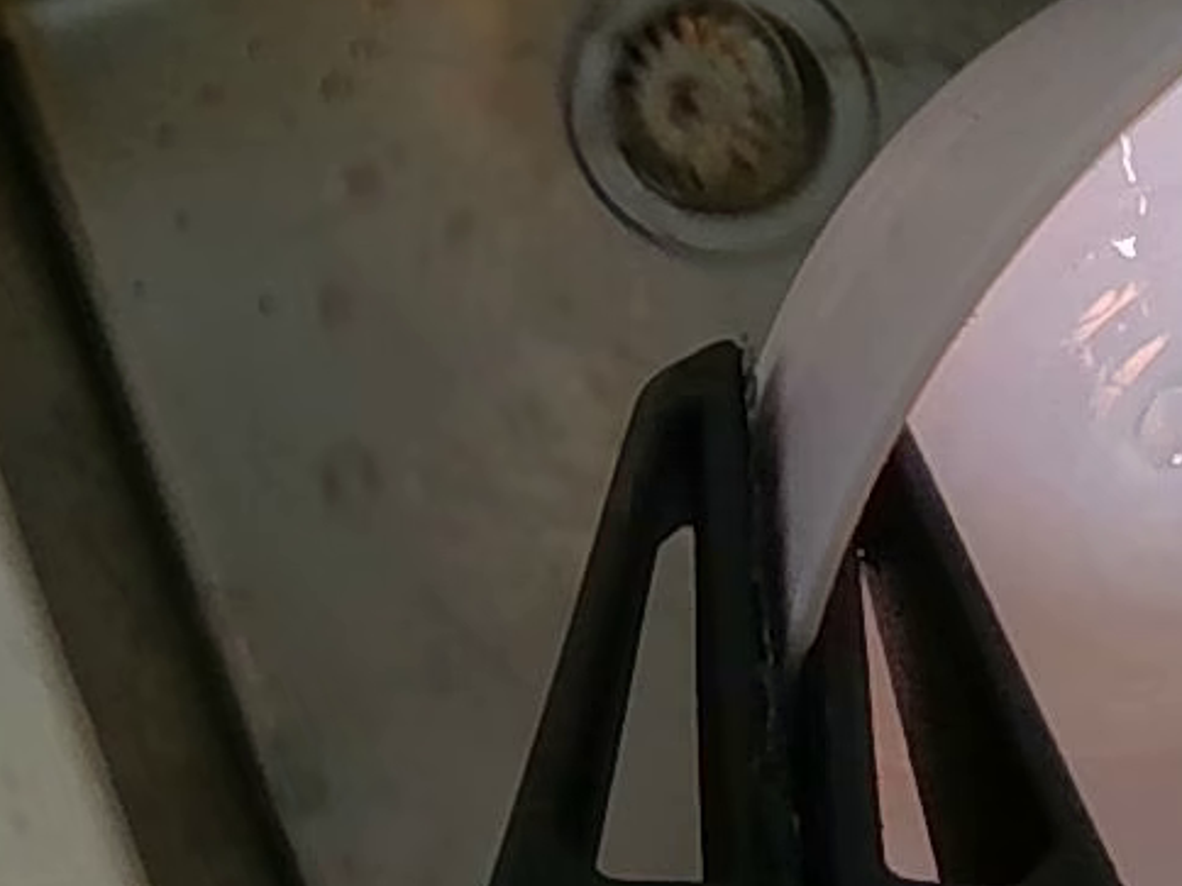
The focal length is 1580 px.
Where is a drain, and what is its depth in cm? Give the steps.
Position in the image: (716, 59)
Endpoints: (567, 103), (873, 103)
Size in pixels = 873 - 567 = 306 px
Physical size: about 11.5 cm
Depth = focal length * physical size / size in pixels = 1580 * 11.5 / 306 = 59.4 cm
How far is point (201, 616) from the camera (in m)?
0.526
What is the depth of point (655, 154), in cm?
57.4
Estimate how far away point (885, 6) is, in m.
0.595
